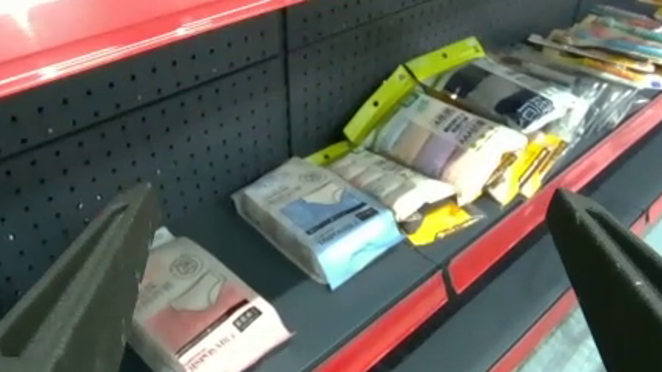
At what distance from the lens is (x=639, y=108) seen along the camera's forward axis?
0.90 m

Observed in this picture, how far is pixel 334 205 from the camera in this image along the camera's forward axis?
0.63 meters

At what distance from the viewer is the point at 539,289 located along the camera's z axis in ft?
3.57

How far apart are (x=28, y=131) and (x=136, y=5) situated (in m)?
0.39

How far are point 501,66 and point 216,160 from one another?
46.0cm

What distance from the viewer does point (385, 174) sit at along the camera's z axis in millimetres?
688

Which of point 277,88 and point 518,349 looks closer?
point 277,88

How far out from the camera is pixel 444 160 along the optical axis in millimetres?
703

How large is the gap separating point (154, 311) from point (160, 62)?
27.6 cm

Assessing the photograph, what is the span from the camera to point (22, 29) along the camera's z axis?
17.3 centimetres

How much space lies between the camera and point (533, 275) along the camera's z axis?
111.2cm

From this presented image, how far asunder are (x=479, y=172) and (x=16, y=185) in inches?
21.68

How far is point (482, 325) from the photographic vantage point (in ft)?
3.32

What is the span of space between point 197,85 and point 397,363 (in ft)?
2.05

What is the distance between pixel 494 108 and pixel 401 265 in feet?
0.91

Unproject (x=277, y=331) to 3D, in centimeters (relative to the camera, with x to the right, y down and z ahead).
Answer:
(-5.5, 14.9, 50.7)

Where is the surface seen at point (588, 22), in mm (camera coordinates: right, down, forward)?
(566, -358, 1160)

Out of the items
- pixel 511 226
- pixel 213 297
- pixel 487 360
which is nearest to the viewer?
pixel 213 297

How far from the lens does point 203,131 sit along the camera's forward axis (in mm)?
650

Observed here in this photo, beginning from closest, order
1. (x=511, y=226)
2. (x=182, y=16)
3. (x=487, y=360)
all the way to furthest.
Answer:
1. (x=182, y=16)
2. (x=511, y=226)
3. (x=487, y=360)

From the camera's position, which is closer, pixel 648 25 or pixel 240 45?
pixel 240 45

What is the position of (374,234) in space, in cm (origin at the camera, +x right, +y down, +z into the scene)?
(5.2, 5.9, 60.8)
